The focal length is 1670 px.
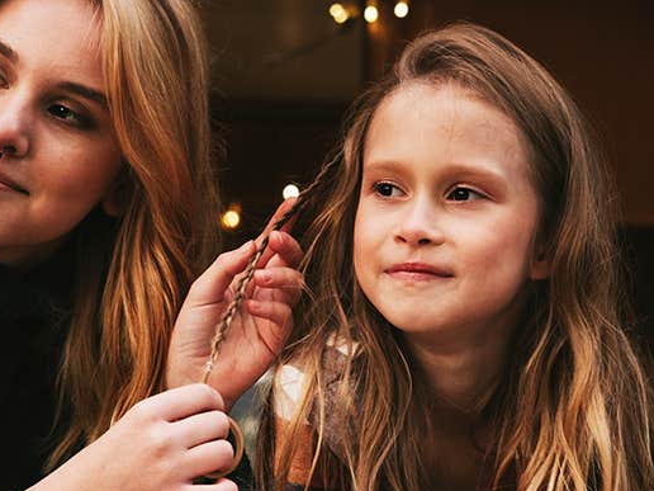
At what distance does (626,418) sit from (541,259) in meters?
0.16

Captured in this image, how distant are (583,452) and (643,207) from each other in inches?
82.3

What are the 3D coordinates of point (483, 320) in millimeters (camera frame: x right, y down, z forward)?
(134, 64, 1434)

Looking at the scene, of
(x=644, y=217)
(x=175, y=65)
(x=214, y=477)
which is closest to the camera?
(x=214, y=477)

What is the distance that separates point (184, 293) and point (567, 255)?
14.1 inches

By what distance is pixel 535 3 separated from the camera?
346 cm

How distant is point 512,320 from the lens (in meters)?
1.49

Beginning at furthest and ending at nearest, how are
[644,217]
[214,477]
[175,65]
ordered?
1. [644,217]
2. [175,65]
3. [214,477]

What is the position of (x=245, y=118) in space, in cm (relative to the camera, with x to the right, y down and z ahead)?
(-22, -34, 458)

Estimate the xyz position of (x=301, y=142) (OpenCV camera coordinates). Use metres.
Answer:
(-0.07, -0.28, 4.53)

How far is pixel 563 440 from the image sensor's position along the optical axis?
1.41 m

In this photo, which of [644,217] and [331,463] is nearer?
[331,463]

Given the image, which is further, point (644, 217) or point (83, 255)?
point (644, 217)

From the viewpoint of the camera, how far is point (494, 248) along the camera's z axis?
139cm

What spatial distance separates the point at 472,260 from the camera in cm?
138

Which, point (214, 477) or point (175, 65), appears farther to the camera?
point (175, 65)

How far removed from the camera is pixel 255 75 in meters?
4.69

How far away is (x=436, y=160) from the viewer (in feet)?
4.59

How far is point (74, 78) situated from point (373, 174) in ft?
0.94

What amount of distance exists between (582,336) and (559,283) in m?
0.05

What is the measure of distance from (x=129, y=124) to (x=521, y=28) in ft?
6.76

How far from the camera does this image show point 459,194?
1408mm

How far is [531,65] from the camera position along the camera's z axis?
5.00 ft
